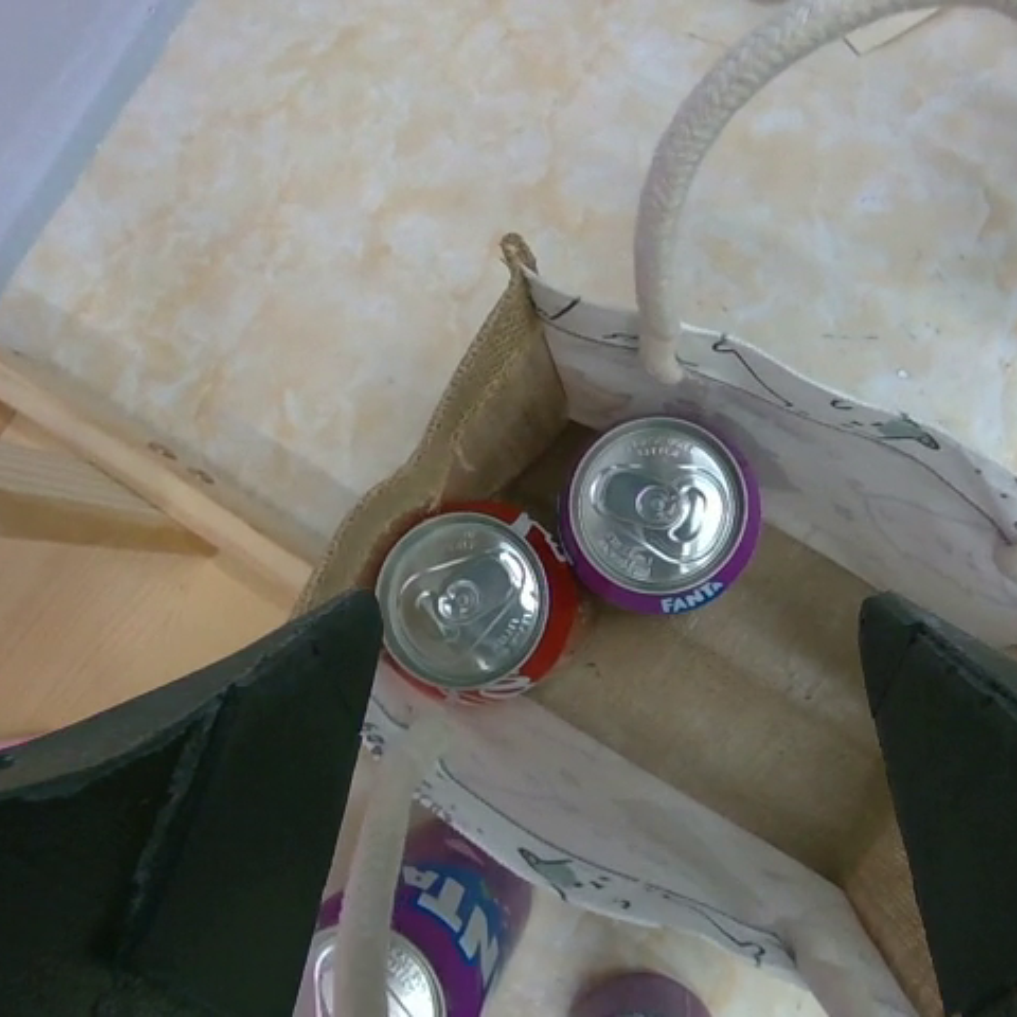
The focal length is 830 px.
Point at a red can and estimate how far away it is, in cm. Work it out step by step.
Pixel: (479, 602)
Opposite edges: (465, 505), (491, 700)
Size in the image = √((491 − 465)² + (700 − 505)²) = 197 px
True size ≈ 6.1 cm
Depth = focal length × true size / size in the image = 830 × 6.1 / 197 = 25.7 cm
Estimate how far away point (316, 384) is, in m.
0.386
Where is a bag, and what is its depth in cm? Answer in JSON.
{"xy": [685, 782], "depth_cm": 34.7}
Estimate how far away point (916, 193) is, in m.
0.373
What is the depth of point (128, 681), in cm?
37.0
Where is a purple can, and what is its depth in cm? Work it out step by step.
Pixel: (662, 496)
Opposite edges: (562, 515), (759, 515)
Size in the image = 759 − 562 = 197 px
True size ≈ 6.1 cm
Depth = focal length × true size / size in the image = 830 × 6.1 / 197 = 25.7 cm
